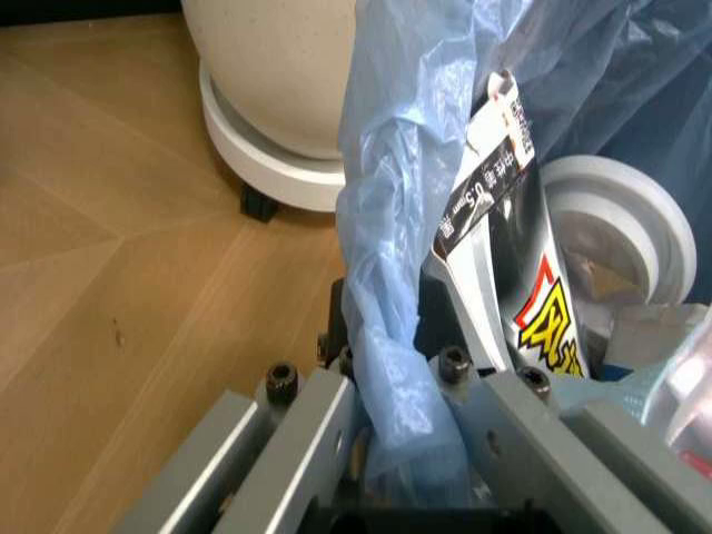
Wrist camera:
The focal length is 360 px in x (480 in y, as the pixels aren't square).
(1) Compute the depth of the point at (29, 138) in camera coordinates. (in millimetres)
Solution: 601 mm
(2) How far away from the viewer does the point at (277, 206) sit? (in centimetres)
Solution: 60.3 cm
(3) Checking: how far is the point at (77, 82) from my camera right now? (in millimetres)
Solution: 666 mm
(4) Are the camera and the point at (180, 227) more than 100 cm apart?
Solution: nope
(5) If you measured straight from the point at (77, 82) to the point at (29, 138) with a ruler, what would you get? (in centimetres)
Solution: 11.8 cm
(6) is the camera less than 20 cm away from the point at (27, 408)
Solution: nope
